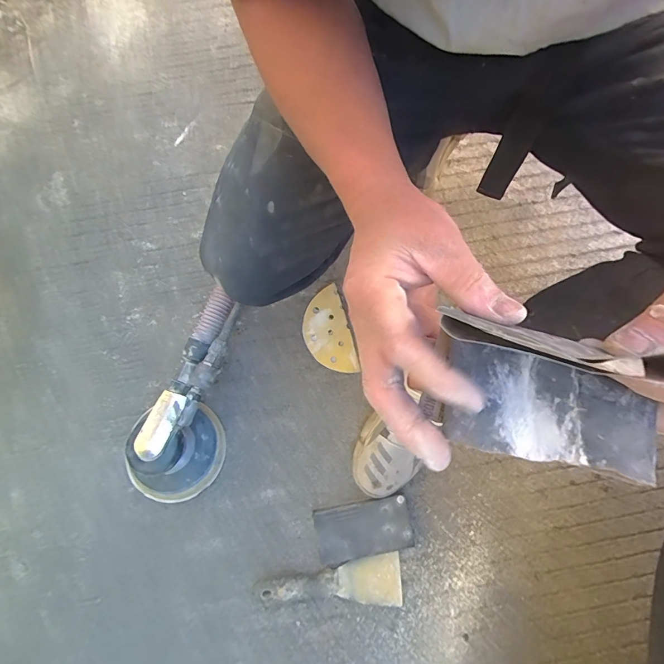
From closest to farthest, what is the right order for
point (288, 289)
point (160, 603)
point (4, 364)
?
point (288, 289) < point (160, 603) < point (4, 364)

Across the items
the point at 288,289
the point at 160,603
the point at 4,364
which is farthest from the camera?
the point at 4,364

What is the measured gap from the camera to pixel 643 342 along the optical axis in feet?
0.553

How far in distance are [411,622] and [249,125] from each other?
2.135ft

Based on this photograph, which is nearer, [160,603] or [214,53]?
[160,603]

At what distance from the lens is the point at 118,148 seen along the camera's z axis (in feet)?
2.229

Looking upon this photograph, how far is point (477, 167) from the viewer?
673 mm

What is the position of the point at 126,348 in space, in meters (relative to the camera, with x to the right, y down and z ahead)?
(-0.318, 0.025, 0.593)

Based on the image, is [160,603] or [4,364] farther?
[4,364]

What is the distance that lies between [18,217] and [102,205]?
0.126 m

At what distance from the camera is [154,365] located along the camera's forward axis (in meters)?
0.586

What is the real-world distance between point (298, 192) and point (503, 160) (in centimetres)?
23.1

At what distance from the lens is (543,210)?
0.649 meters

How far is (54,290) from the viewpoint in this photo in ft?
1.985

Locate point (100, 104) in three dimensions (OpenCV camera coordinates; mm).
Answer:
(-430, -423, 712)

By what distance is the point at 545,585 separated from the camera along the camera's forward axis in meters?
0.525

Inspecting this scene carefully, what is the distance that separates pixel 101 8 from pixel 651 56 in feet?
3.202

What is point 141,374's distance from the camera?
22.93 inches

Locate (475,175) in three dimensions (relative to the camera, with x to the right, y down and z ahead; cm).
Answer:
(24.9, -27.2, 66.5)

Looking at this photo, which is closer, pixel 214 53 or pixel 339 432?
pixel 339 432

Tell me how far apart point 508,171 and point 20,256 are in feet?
2.400

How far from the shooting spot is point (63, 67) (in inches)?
28.60

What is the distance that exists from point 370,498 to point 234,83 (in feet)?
2.506
